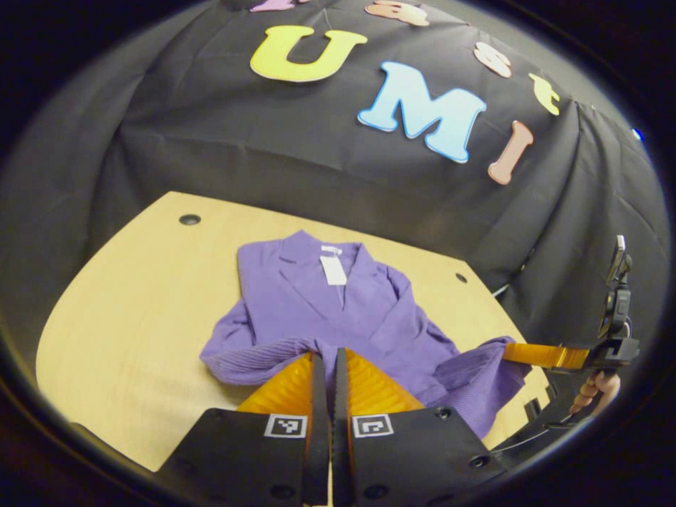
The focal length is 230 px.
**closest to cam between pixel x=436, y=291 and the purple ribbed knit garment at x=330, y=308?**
The purple ribbed knit garment at x=330, y=308

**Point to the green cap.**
Not found

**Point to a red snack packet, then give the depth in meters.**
Red snack packet not visible

